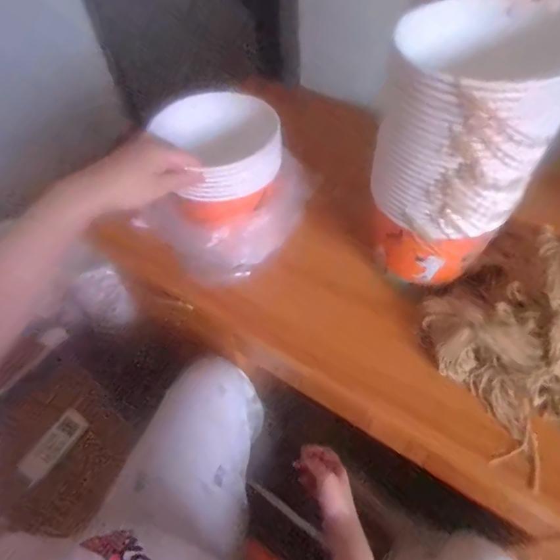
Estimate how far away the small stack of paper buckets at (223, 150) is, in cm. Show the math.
Opposite edges: (146, 130), (281, 130)
Real span across the line of sight: about 17.9 cm
Span in the image = 281 - 146 = 135 px
Focal length: about 410 px
Distance from the camera = focal length * real span / span in the image = 410 * 17.9 / 135 = 54.4 cm
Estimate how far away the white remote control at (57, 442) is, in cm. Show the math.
Opposite edges: (81, 415), (24, 476)
Real span across the line of sight: about 15.9 cm
Span in the image = sqrt((81 - 24)^2 + (476 - 415)^2) = 83 px
Distance from the camera = focal length * real span / span in the image = 410 * 15.9 / 83 = 78.5 cm
